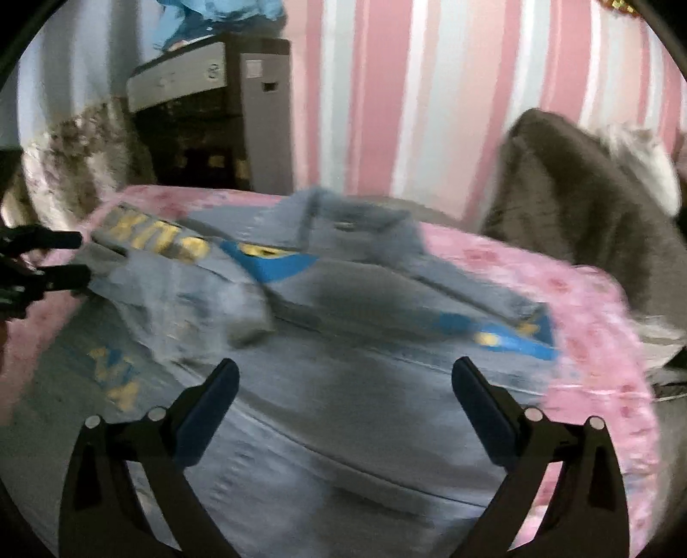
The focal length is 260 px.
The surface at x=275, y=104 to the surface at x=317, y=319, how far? Approximately 64.1cm
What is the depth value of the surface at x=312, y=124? Approximately 68.8cm
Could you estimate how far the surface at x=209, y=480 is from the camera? Approximately 11.0cm
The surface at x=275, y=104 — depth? Approximately 56.4cm
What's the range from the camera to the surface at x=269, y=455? Approximately 13.0cm
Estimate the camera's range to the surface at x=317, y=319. Approximately 19.0cm
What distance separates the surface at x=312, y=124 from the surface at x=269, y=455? Approximately 80.4cm
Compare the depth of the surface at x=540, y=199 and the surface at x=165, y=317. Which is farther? The surface at x=540, y=199
